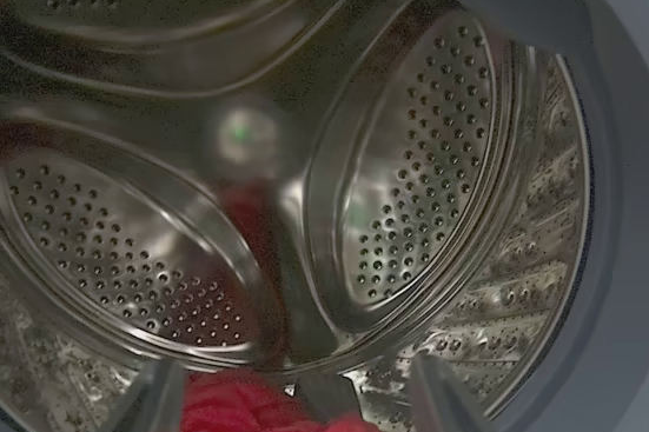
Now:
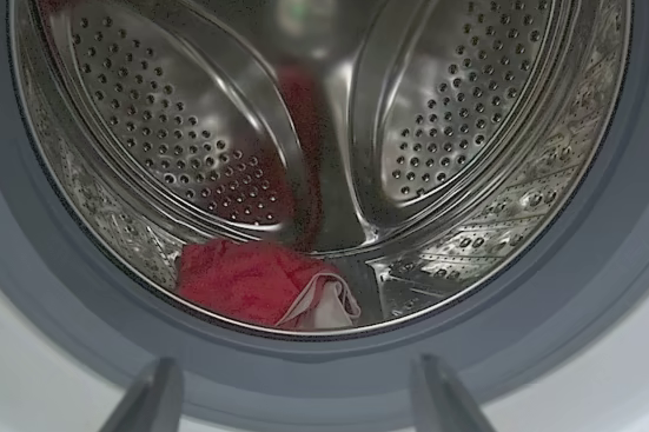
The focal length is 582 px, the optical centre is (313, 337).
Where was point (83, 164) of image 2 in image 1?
[33, 314]
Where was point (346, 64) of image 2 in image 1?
[295, 183]
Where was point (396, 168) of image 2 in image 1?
[359, 273]
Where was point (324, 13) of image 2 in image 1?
[266, 138]
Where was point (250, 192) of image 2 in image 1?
[213, 314]
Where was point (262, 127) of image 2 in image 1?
[215, 252]
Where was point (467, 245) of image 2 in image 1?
[443, 348]
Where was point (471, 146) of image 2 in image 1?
[432, 243]
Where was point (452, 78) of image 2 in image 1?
[404, 182]
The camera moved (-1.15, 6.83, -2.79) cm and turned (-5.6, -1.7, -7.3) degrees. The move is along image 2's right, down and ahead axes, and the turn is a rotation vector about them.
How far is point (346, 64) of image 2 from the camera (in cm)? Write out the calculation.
In image 1: (295, 183)
Lens distortion: small
With the camera's turn undone = (295, 183) rotated by (5.6, 1.7, 7.3) degrees = (336, 120)
Disparity in y = 120 − 64 = 56 px
Pixels from centre = 120 − 337 = -217 px
Depth = (focal length × move down − pixels from centre × move ahead) ÷ disparity = (582 × 6.83 − (-217) × (-2.79)) ÷ 56 = (3975.06 − 605.43) ÷ 56 = 3369.63 ÷ 56 = 60.2 cm
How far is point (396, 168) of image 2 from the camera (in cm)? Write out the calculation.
In image 1: (359, 273)
Lens distortion: small
With the camera's turn undone = (359, 273) rotated by (5.6, 1.7, 7.3) degrees = (389, 222)
Disparity in y = 222 − 168 = 54 px
Pixels from centre = 222 − 337 = -115 px
Depth = (focal length × move down − pixels from centre × move ahead) ÷ disparity = (582 × 6.83 − (-115) × (-2.79)) ÷ 54 = (3975.06 − 320.85) ÷ 54 = 3654.21 ÷ 54 = 67.7 cm
